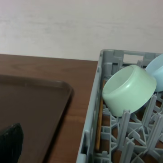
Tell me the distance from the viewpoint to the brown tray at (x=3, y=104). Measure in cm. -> It's about 37 cm away.
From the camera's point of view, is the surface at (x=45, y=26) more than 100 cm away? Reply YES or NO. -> NO
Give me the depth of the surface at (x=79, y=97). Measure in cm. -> Roughly 40 cm.
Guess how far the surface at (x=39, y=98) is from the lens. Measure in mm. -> I'd say 394 mm.
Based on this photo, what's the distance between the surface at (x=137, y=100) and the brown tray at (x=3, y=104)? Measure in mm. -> approx 314 mm
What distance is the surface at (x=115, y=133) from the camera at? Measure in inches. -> Approximately 11 in.
